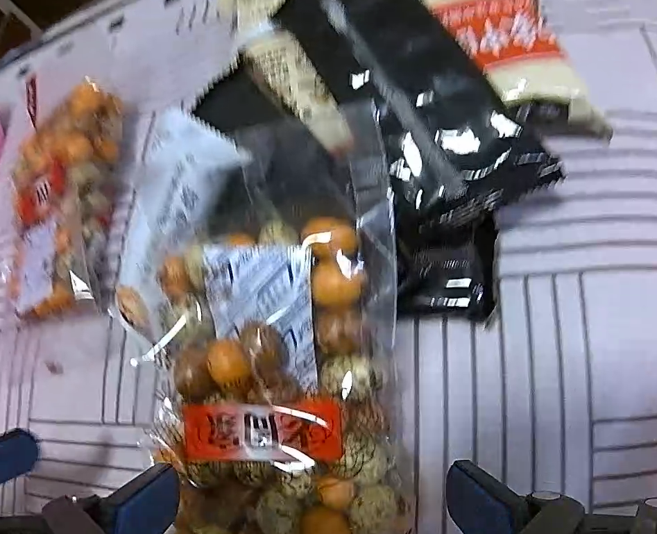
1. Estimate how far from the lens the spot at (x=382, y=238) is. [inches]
6.3 inches
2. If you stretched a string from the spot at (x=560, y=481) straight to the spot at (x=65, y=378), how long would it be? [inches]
9.0 inches
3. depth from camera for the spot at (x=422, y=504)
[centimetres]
16.4 centimetres
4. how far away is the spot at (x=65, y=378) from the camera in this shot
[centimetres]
23.4 centimetres
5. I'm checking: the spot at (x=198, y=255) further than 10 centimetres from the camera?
yes
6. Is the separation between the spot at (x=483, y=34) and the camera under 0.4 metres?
yes
